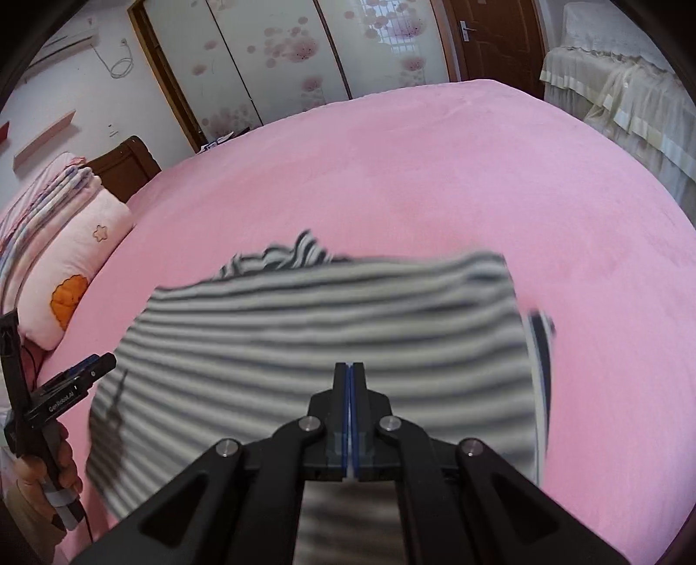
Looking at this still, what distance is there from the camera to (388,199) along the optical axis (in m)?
0.299

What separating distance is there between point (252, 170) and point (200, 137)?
193.2 centimetres

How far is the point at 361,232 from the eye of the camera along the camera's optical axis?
27.1cm

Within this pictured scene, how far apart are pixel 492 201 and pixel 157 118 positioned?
2.391m

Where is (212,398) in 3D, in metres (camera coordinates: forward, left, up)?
(0.190, 0.114, -0.082)

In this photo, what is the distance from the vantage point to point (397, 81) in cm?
130.5

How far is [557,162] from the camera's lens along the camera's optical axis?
26.1 cm

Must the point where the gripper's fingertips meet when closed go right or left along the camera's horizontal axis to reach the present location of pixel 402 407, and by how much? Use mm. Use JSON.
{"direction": "right", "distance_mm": 31}

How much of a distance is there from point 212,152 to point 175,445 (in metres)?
1.409

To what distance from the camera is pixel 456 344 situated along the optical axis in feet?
0.509

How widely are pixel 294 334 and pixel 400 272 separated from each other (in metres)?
0.098

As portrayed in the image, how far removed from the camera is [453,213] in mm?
250

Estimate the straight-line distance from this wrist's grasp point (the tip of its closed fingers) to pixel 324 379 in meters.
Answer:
0.053

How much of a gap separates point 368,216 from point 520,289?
0.179 meters

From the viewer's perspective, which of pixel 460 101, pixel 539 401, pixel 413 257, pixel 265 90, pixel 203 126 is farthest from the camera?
pixel 203 126

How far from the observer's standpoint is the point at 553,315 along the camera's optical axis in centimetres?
15.2

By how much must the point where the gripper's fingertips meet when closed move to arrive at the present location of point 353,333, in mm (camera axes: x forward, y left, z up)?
(63, -2, 12)

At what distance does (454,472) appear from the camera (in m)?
0.061

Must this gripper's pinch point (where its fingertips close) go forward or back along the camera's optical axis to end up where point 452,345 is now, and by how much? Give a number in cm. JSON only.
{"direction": "forward", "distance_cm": 2.7}

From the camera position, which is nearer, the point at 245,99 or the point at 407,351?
the point at 407,351

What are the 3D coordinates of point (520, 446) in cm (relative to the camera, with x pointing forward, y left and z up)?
(10.7, -9.4, -8.1)

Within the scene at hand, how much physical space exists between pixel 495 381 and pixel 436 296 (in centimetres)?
7.3

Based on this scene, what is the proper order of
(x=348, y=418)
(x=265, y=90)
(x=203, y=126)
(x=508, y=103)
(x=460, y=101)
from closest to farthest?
(x=348, y=418) → (x=508, y=103) → (x=460, y=101) → (x=265, y=90) → (x=203, y=126)

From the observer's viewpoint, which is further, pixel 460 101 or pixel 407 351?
pixel 460 101

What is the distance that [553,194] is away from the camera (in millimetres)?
225

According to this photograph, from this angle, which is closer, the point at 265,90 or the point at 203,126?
the point at 265,90

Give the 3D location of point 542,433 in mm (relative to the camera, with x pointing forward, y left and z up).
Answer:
(107, -110, -76)
